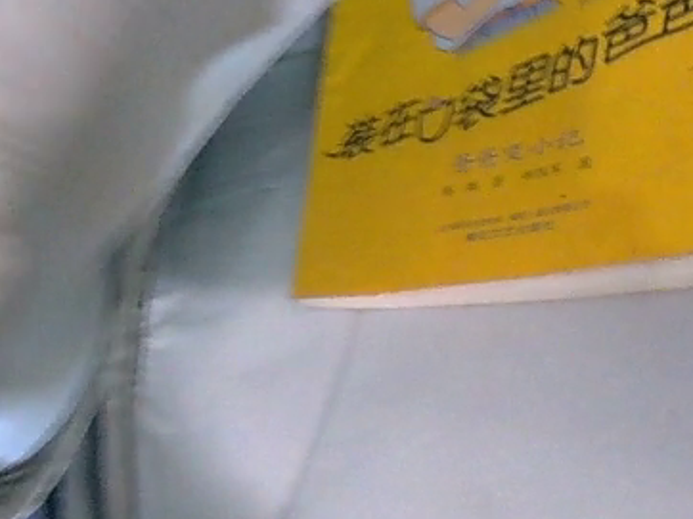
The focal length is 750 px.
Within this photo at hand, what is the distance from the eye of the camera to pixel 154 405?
29.9 centimetres

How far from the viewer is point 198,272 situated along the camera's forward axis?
1.018ft

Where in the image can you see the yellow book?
(544,92)

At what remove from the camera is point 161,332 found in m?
0.312

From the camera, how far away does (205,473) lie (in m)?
0.274

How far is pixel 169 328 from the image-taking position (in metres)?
0.310
